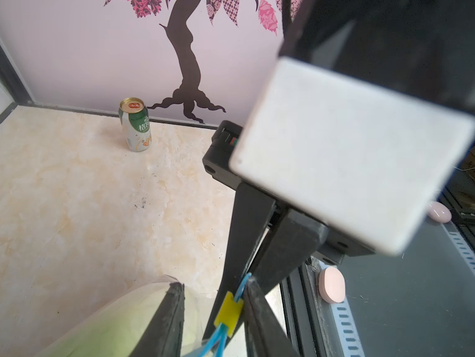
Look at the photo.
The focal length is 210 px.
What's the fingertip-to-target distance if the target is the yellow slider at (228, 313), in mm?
My estimate: 14 millimeters.
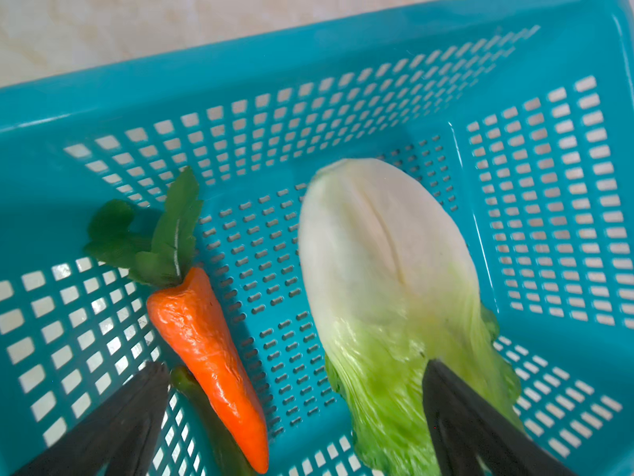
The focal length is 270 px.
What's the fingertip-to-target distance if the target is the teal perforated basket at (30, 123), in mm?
My estimate: 113 millimeters.
